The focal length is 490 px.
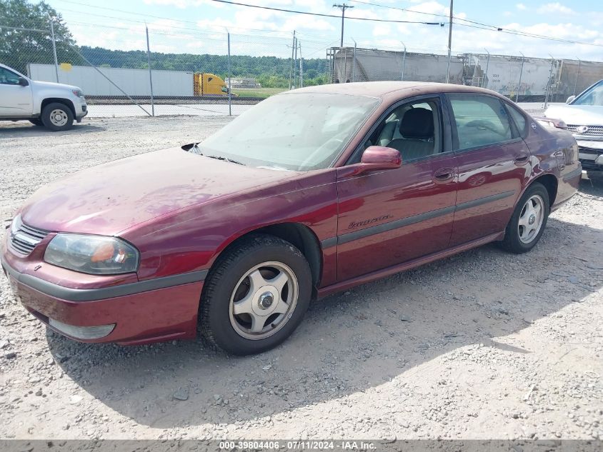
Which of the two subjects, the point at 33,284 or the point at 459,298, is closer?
the point at 33,284

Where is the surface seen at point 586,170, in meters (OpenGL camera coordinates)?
(4.40, 0.86, -7.52)

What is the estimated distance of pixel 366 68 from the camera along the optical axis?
23.0 metres

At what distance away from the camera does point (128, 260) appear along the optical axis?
2.41m

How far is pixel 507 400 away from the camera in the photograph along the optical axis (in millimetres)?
2587

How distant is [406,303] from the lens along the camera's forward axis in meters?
3.68

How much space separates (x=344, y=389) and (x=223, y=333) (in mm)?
732

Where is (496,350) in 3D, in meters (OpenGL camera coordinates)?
(1.22, -0.78, -3.07)

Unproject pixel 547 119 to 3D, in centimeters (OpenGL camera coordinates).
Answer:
(284, 123, -562)

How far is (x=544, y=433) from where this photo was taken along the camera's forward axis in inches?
93.0

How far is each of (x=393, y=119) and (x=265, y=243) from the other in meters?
1.64

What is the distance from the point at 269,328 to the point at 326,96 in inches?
74.7

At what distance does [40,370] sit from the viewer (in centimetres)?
273

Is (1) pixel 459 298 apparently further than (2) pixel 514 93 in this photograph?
No

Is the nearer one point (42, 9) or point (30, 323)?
point (30, 323)

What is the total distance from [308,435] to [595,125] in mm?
7307

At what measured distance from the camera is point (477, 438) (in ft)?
7.60

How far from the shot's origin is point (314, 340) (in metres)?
3.14

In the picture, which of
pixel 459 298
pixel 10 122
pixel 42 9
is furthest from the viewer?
pixel 42 9

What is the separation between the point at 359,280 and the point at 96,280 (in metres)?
1.73

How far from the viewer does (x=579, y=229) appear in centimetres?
556

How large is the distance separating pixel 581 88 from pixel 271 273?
3693 centimetres

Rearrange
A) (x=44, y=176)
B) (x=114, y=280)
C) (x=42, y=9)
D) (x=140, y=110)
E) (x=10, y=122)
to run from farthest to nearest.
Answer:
(x=42, y=9)
(x=140, y=110)
(x=10, y=122)
(x=44, y=176)
(x=114, y=280)
